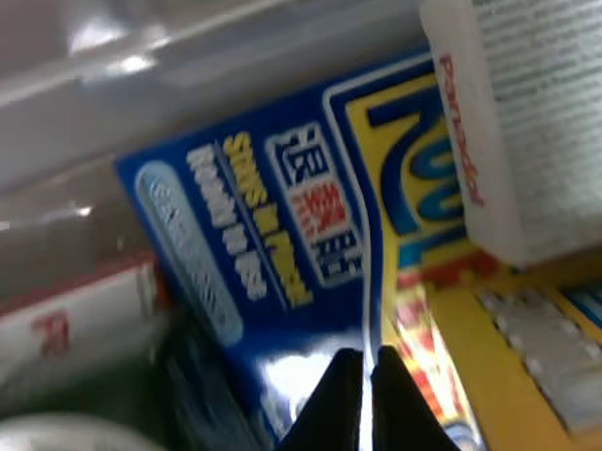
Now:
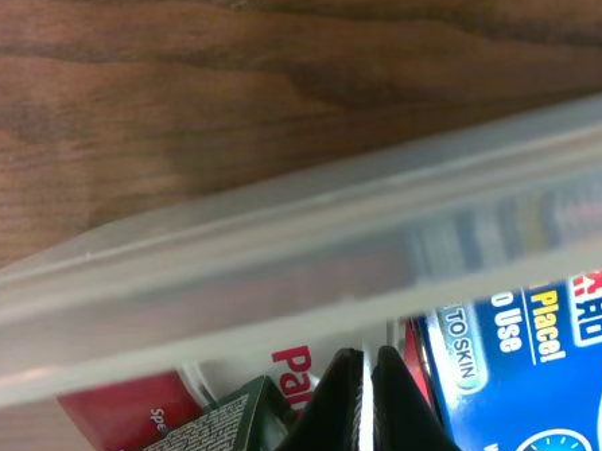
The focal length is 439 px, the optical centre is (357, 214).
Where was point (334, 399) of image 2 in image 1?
on the gripper
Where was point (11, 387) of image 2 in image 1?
out of view
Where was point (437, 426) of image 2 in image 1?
on the gripper
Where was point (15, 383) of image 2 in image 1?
out of view
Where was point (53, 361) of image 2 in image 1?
out of view
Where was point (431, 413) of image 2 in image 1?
on the gripper
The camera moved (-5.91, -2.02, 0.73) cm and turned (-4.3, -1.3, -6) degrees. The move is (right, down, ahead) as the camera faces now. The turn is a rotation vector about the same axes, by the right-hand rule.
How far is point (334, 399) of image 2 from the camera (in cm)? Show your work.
In image 1: it moves with the camera, so can't triangulate
Depth by eye ≈ 6.9 cm
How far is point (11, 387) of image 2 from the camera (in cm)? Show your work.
In image 1: out of view, so can't triangulate
Depth by eye ≈ 10.2 cm
